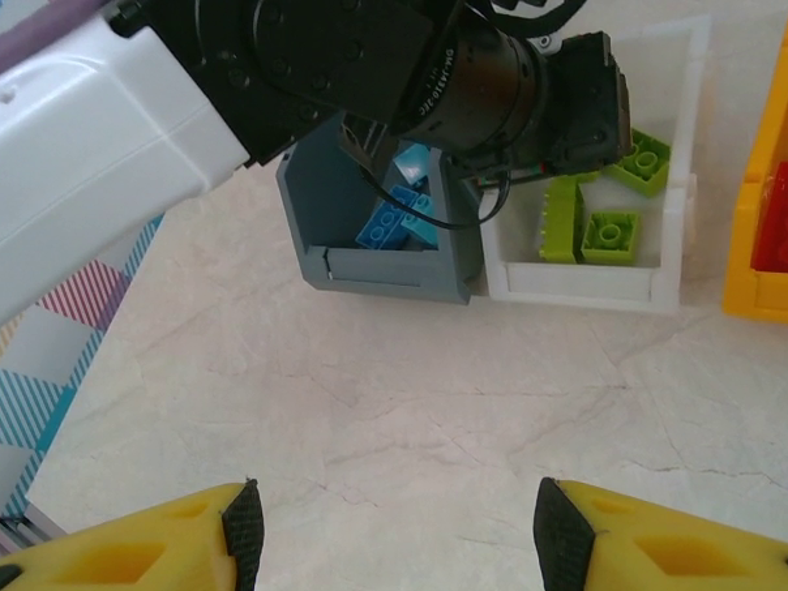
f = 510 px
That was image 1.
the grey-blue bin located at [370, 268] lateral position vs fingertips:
0.017 meters to the left.
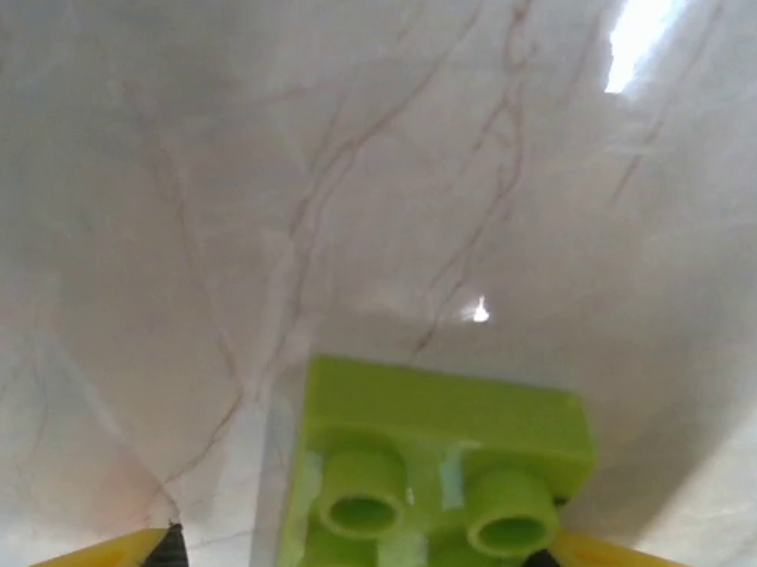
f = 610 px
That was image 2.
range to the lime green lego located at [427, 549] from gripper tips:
0.022 meters.
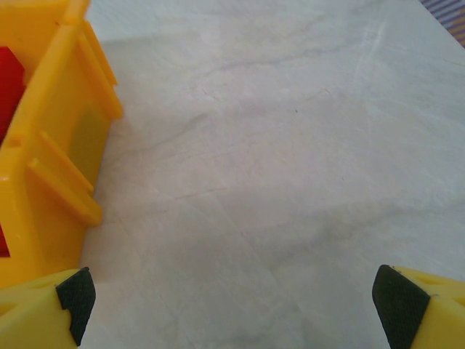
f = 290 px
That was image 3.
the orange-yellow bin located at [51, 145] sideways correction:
0.082 meters to the left.
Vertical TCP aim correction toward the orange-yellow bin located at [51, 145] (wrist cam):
Up.
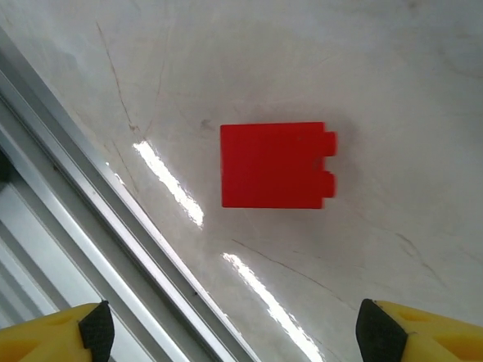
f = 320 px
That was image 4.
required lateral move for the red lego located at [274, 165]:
Right.
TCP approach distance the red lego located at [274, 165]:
0.043 meters.
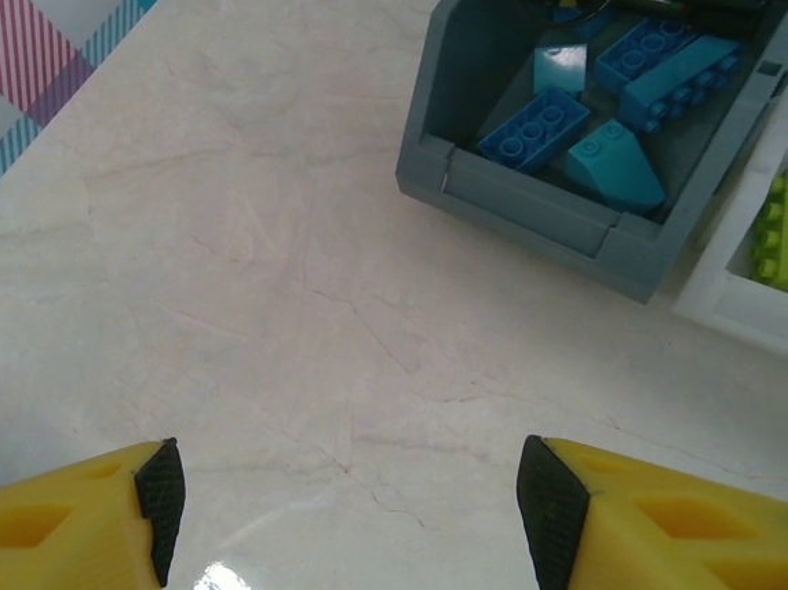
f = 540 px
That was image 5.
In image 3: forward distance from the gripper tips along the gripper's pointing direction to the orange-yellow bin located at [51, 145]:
0.053 meters.
